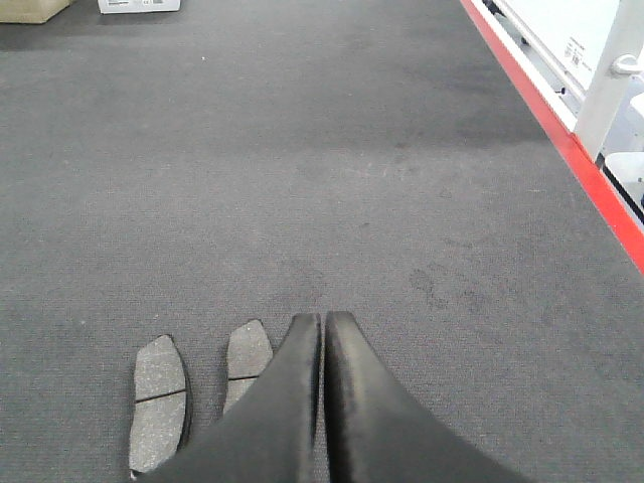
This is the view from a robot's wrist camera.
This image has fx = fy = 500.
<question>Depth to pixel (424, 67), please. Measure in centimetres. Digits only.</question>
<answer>75.1</answer>
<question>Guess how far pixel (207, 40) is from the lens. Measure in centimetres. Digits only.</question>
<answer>82.6</answer>
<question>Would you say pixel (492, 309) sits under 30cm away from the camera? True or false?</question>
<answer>False.</answer>
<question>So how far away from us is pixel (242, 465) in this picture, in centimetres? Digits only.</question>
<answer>6.5</answer>
